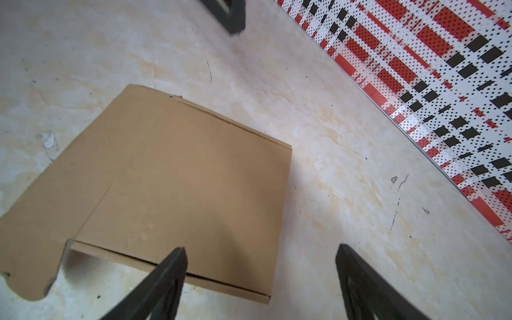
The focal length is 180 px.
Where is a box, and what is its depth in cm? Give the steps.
Location: (180, 180)
Edge pixels: (144, 270), (147, 87)
Size in the image = √((147 - 144)² + (270 - 87)²) = 183 px
True size ≈ 16.5 cm
Depth = focal length · true size / size in the image = 180 · 16.5 / 183 = 16.2 cm
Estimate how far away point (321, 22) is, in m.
0.51
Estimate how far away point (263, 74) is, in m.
0.35
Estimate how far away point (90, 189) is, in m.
0.14
